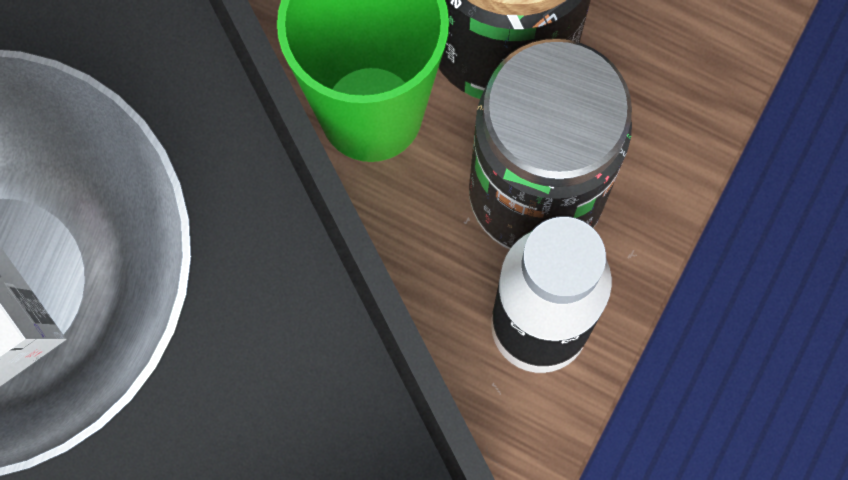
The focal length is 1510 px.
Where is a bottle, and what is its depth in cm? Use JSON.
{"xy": [550, 295], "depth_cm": 55.0}
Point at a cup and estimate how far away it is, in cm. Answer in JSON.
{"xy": [364, 66], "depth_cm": 69.2}
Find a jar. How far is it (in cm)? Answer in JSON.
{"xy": [548, 138], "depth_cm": 57.0}
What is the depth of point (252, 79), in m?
0.67
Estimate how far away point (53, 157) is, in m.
0.67
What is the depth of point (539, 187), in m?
0.58
